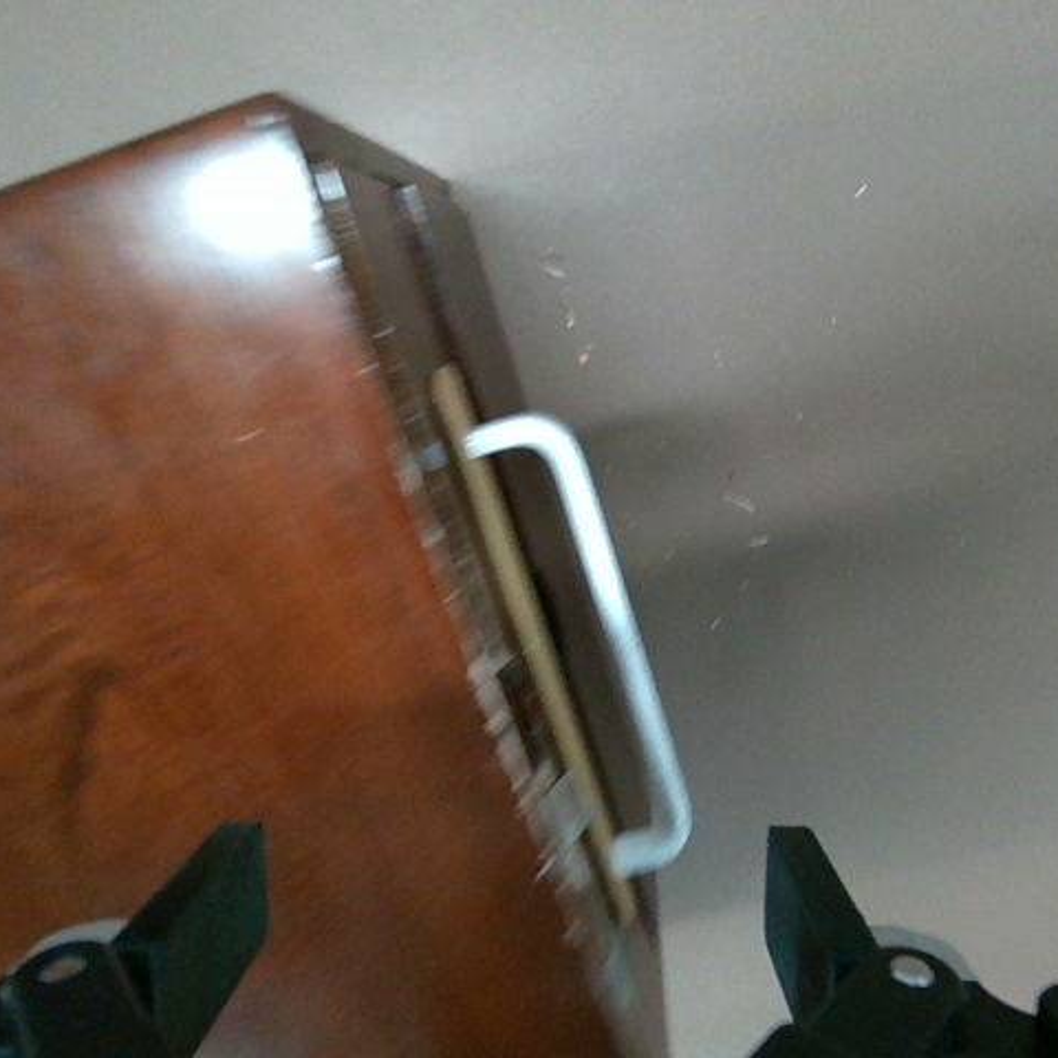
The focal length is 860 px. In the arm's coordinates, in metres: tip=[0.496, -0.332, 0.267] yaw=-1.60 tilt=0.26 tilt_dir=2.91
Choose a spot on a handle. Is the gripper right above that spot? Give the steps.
Handle: pixel (646, 849)
Going straight down, the gripper lands at: (547, 613)
Offset right in the picture ≈ 0.033 m
Offset up in the picture ≈ -0.087 m
Picture right, in the arm's axes = (cos(yaw), sin(yaw)) = (cos(-1.60), sin(-1.60)) = (-0.029, -1.000)
Picture up, in the arm's axes = (-sin(yaw), cos(yaw)) = (1.000, -0.029)
Move = offset right × picture right + offset up × picture up = 0.033 × (-0.029, -1.000) + (-0.087) × (1.000, -0.029) = (-0.088, -0.030) m
New position = tip + move = (0.496, -0.332) + (-0.088, -0.030) = (0.408, -0.362) m
Length of the move = √((-0.088)² + (-0.030)²) = 0.093 m
Lined up (within 0.02 m)? 0.093 ≥ 0.02, so no
